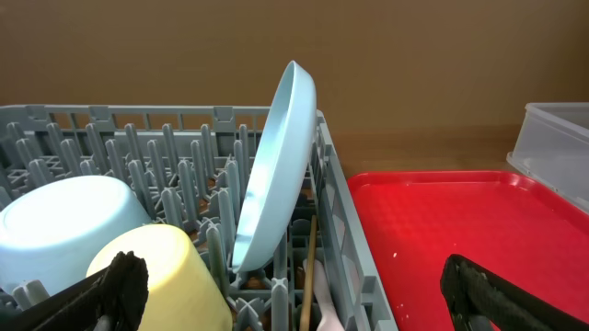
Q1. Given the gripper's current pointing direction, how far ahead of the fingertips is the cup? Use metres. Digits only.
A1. 0.04

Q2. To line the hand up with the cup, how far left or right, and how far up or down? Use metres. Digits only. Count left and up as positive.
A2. [+0.07, -0.05]

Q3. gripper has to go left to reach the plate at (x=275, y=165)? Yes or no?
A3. Yes.

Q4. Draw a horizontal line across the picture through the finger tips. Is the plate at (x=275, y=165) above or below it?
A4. Above.

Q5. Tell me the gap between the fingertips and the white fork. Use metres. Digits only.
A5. 0.17

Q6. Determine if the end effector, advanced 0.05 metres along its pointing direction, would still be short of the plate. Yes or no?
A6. Yes.

